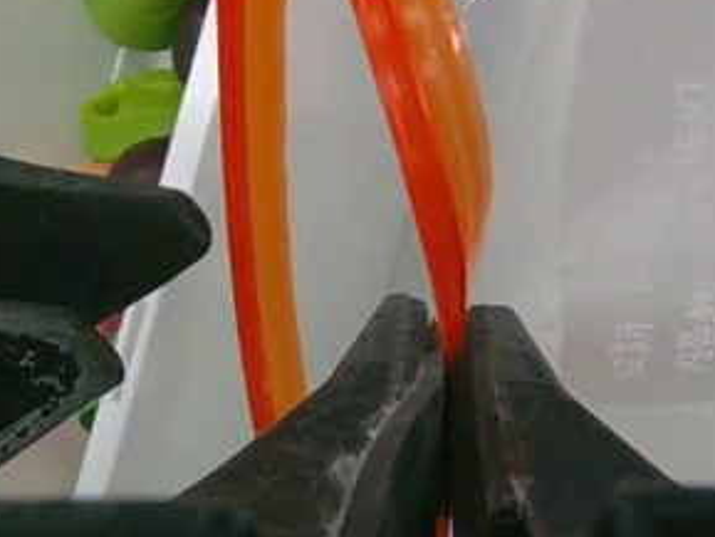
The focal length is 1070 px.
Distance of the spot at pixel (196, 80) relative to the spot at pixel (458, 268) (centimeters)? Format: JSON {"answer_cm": 29}
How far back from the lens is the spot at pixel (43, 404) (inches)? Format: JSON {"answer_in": 7}
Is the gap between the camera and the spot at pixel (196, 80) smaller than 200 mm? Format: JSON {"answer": false}
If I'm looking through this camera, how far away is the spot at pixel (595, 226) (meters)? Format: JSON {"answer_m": 0.42}
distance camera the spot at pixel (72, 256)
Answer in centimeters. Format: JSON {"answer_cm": 23}
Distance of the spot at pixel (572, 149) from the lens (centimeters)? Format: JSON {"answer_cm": 43}
